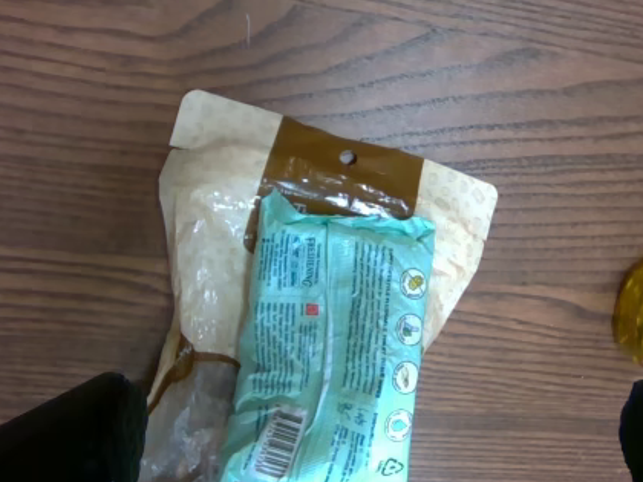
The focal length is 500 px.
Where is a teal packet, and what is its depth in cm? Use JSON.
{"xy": [316, 447], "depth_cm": 19.7}
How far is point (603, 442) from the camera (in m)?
0.284
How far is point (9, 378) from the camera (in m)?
0.224
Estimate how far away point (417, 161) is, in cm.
23.7
